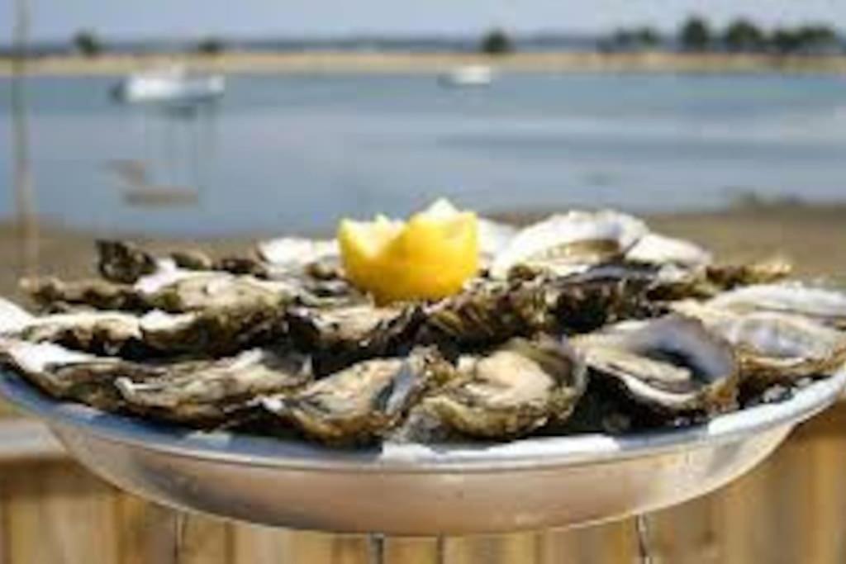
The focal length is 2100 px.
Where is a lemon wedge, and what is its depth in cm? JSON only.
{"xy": [412, 253], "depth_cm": 96.4}
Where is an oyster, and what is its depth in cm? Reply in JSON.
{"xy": [211, 385], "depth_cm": 94.2}
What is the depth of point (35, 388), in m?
0.948
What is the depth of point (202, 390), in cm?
94.1
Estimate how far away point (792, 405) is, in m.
0.946
